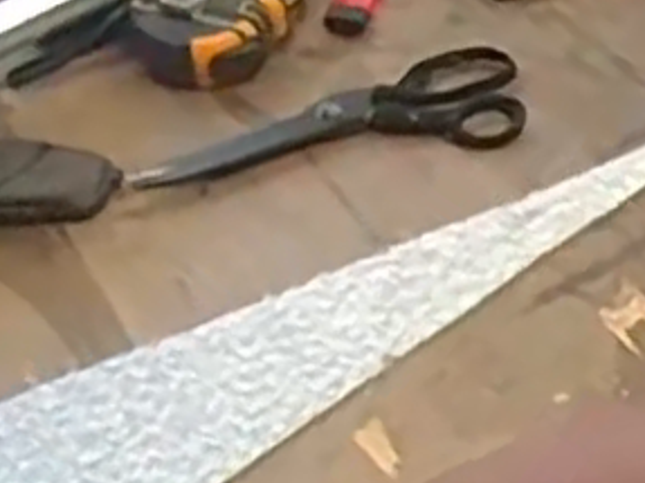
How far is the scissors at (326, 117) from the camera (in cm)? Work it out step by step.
Opposite edges: (122, 177), (522, 130)
Physical span parallel to the image plane ~ 20.4 cm
Apparent span = sqrt((522 - 122)**2 + (177 - 130)**2) = 403 px
Focal length ~ 1310 px
Distance = focal length * physical span / apparent span = 1310 * 20.4 / 403 = 66.3 cm
